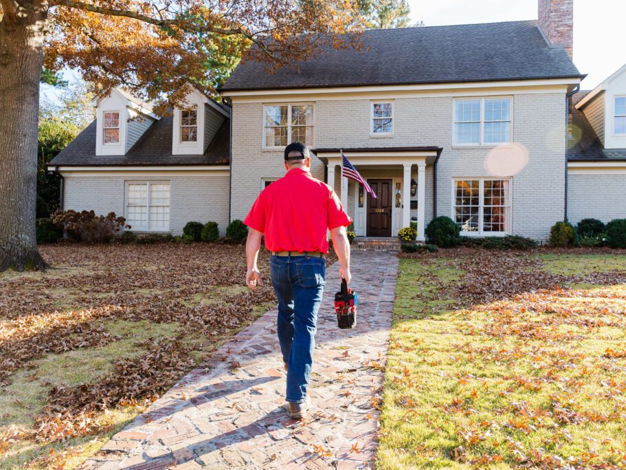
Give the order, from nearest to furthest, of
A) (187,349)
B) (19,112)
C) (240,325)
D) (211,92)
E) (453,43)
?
(187,349) < (240,325) < (19,112) < (453,43) < (211,92)

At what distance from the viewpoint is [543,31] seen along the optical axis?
58.2 ft

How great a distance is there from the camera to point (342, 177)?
14.2 metres

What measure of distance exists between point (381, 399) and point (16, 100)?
33.9 ft

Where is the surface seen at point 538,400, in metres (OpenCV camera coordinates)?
(1.73, 1.27, 3.34)

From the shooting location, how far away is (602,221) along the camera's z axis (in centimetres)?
1595

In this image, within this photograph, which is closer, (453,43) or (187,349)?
(187,349)

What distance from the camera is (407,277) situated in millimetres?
9317

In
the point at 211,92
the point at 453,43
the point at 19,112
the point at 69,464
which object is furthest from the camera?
the point at 211,92

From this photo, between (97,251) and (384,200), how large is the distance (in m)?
10.6

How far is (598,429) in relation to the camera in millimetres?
2908

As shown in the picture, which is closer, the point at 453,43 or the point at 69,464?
the point at 69,464

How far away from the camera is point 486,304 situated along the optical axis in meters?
6.77

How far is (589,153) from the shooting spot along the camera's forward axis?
16.1 metres

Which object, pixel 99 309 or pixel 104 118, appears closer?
pixel 99 309

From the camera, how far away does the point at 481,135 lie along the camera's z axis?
16058mm

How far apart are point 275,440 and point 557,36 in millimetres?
19586

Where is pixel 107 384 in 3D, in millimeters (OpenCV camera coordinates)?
(-1728, 1255, 3715)

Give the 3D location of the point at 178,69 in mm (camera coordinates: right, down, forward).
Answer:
(-4733, -5825, 15495)

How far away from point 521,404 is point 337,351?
1.83 metres

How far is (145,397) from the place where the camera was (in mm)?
3462

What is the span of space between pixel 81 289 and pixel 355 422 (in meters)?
6.68

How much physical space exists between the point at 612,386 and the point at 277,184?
10.5ft
